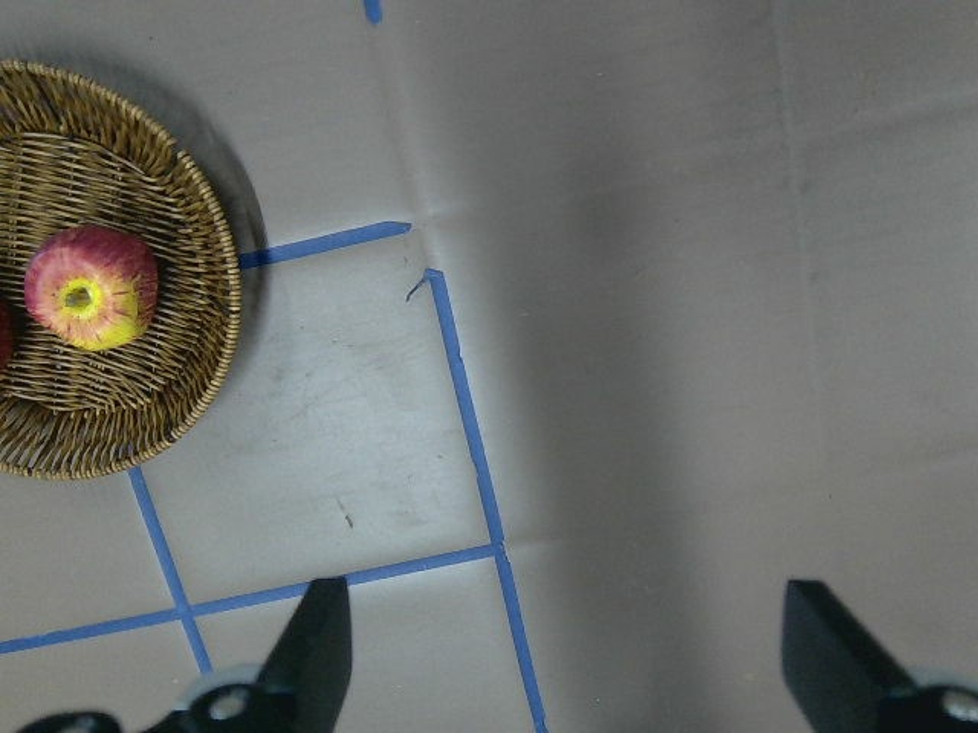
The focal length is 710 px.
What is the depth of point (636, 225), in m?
0.455
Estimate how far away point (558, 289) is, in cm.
46.4
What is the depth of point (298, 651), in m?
0.118
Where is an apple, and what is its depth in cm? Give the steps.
Location: (89, 281)
Edge pixels: (74, 345), (108, 227)
Size in the image = √((108 − 74)² + (345 − 227)²) = 123 px
True size ≈ 7.0 cm
Depth = focal length × true size ÷ size in the image = 710 × 7.0 ÷ 123 = 40.4 cm
